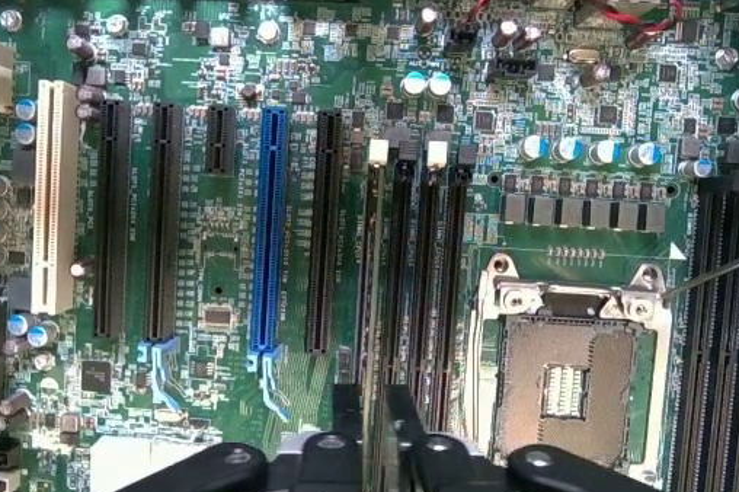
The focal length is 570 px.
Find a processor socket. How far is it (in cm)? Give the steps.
Position in the image: (575, 380)
Edge pixels: (468, 360), (666, 375)
Size in the image = √((666 - 468)² + (375 - 360)²) = 199 px
Real size ≈ 7.6 cm
Depth = focal length · real size / size in the image = 570 · 7.6 / 199 = 21.8 cm
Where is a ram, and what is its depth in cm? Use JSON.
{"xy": [371, 293], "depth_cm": 21.9}
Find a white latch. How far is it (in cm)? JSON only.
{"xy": [378, 152], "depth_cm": 19.9}
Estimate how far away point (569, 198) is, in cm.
21.1
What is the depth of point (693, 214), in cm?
21.4
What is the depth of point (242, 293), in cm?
22.3
